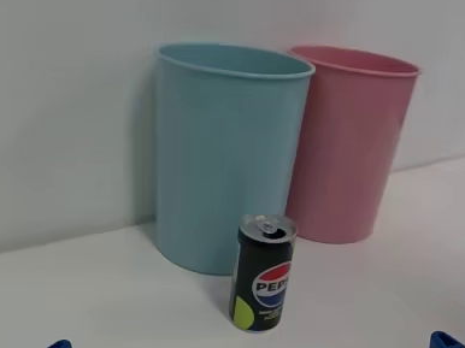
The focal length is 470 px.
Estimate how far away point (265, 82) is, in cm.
42.6
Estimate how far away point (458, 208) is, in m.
0.755
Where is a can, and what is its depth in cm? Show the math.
Location: (262, 273)
Edges: (254, 333), (269, 215)
Span in pixels = √((269 - 254)² + (333 - 215)²) = 119 px
Actual span ≈ 11.1 cm
Depth = focal length · actual span / span in pixels = 470 · 11.1 / 119 = 43.8 cm
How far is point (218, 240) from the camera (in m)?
0.504
